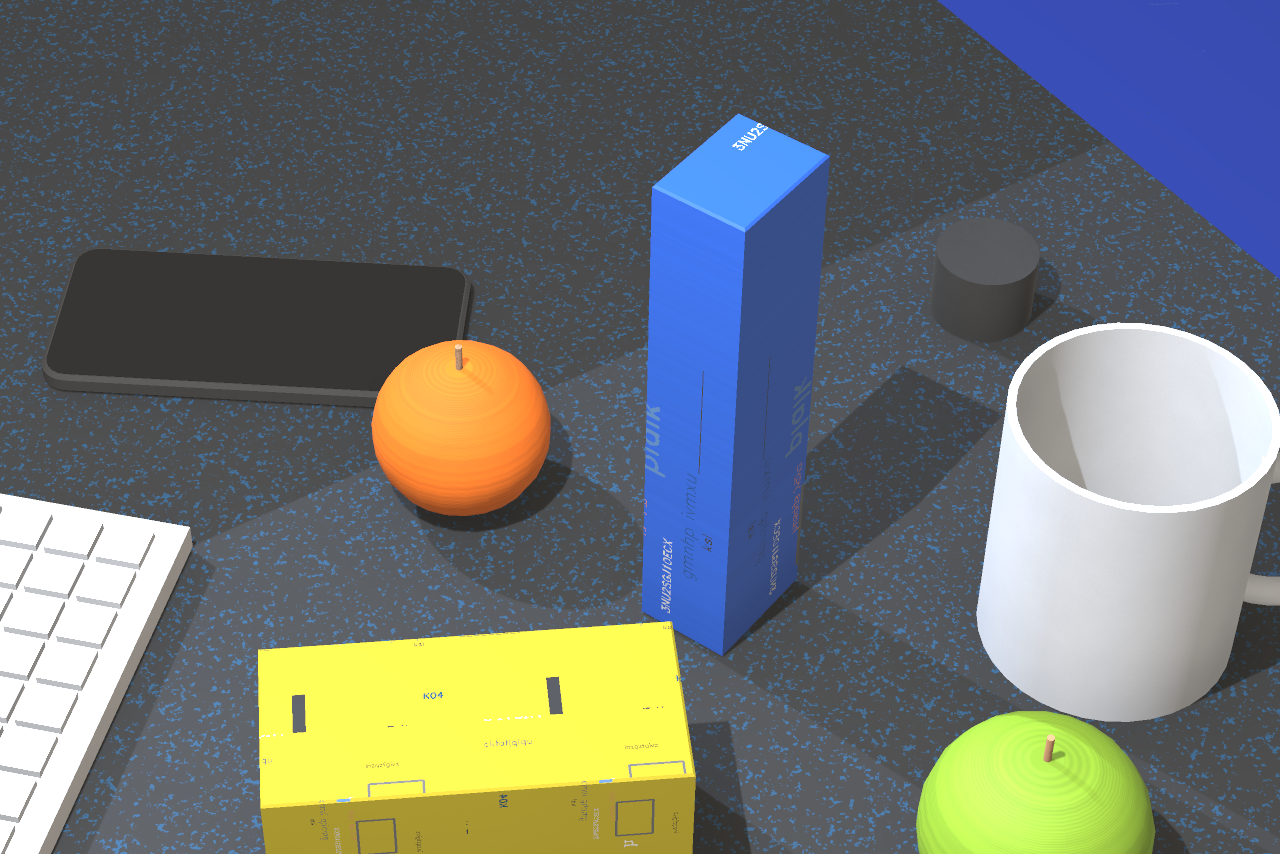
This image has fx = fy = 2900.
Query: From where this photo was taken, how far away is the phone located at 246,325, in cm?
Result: 111.2
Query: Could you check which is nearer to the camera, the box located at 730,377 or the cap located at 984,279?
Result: box
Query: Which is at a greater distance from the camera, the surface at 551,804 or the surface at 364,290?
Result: surface at 364,290
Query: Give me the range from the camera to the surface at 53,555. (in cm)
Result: 101.2
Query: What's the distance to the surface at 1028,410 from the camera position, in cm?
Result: 98.3
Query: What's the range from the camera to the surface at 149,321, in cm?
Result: 111.2
